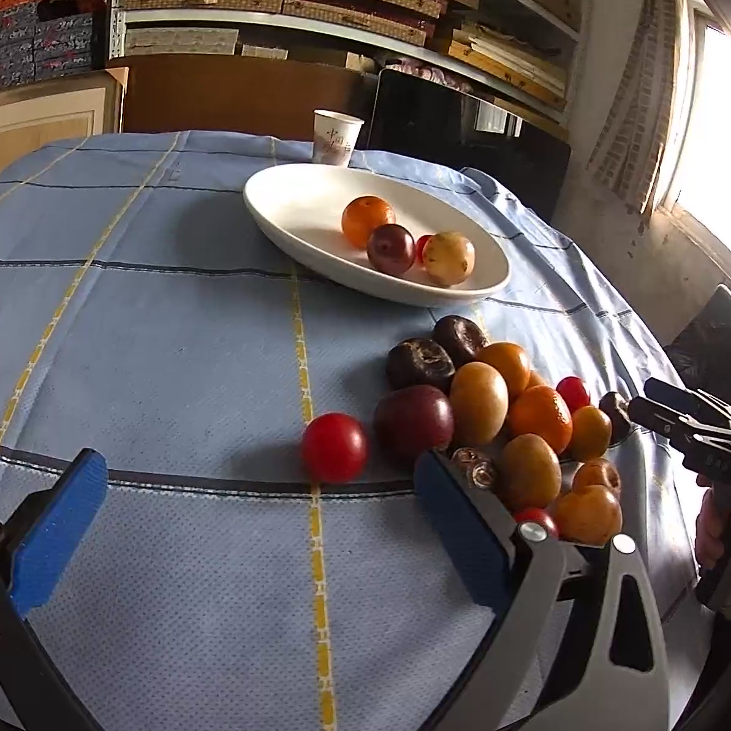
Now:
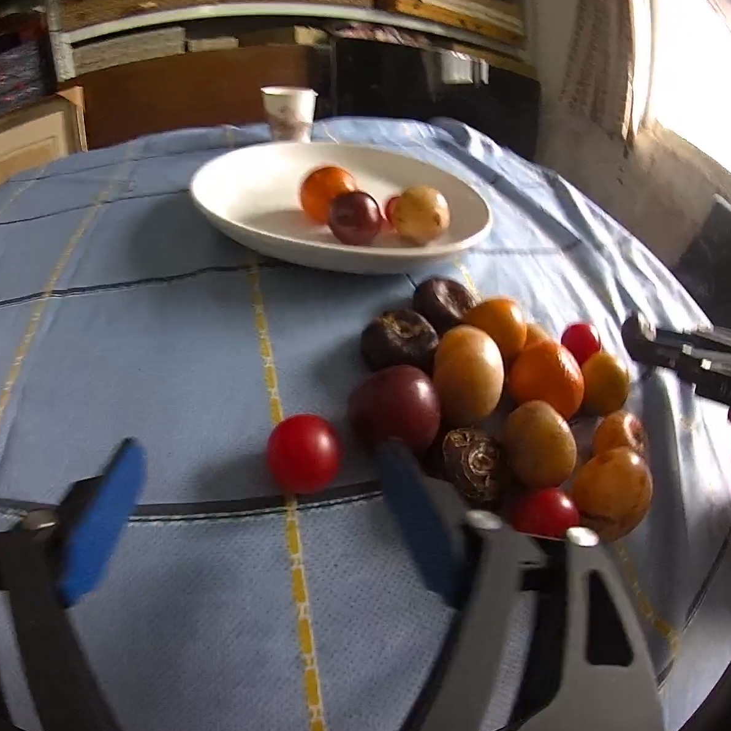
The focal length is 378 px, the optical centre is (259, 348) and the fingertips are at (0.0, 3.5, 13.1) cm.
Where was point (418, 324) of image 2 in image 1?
[438, 354]
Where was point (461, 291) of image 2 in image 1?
[476, 332]
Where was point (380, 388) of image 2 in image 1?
[404, 402]
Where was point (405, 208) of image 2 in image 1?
[437, 250]
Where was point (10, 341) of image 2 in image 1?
[45, 301]
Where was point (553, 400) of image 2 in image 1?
[546, 437]
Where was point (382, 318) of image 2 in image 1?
[408, 343]
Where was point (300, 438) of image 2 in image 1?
[336, 434]
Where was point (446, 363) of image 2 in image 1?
[462, 390]
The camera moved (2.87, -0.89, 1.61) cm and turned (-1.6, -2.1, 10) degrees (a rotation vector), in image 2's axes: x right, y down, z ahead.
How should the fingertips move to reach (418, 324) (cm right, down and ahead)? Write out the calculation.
In image 1: (438, 354)
Lens distortion: too large to triangulate
Depth ≈ 18.6 cm
Right of the camera ≈ 8.3 cm
Down from the camera ≈ -1.3 cm
From the fingertips = (right, down, depth) − fingertips = (8.3, -1.3, 18.6) − (0.0, 3.5, 13.1) = (8.3, -4.8, 5.5) cm
If I closed now, would that point be between the fingertips? no
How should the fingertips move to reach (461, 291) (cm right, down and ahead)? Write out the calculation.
In image 1: (476, 332)
Lens distortion: too large to triangulate
Depth ≈ 20.7 cm
Right of the camera ≈ 12.4 cm
Down from the camera ≈ -3.5 cm
From the fingertips = (right, down, depth) − fingertips = (12.4, -3.5, 20.7) − (0.0, 3.5, 13.1) = (12.4, -7.0, 7.6) cm
If I closed now, would that point be between the fingertips? no
